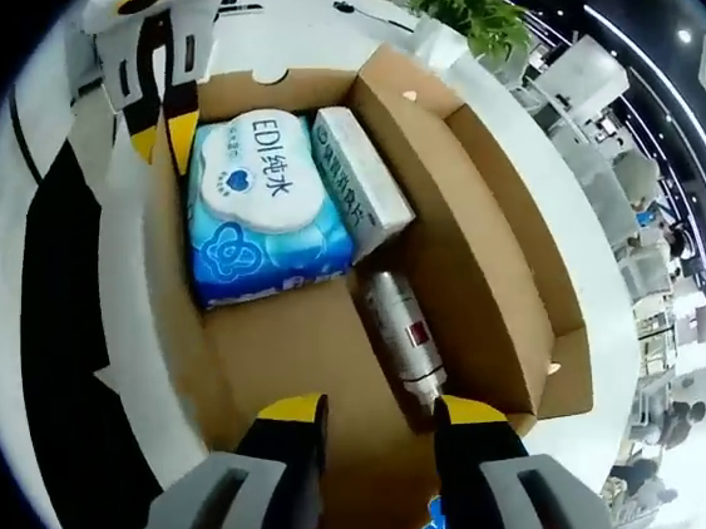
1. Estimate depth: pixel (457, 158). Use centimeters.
23.2cm
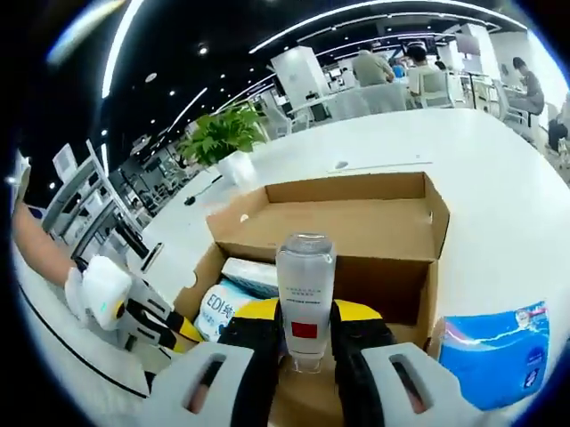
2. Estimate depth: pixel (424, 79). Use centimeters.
133.9cm
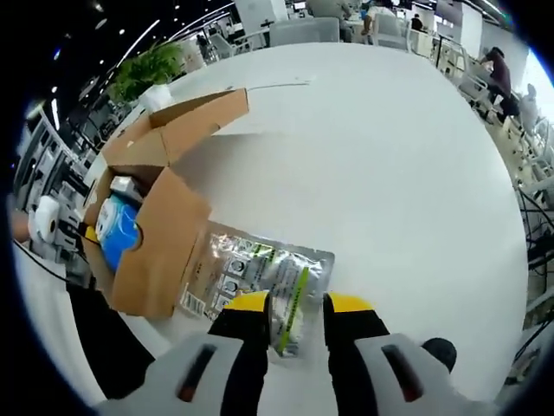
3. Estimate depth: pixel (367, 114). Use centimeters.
25.8cm
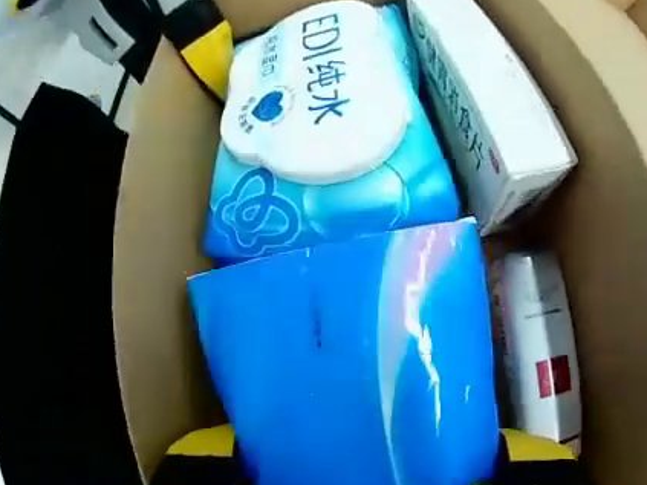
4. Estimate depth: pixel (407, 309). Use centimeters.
8.1cm
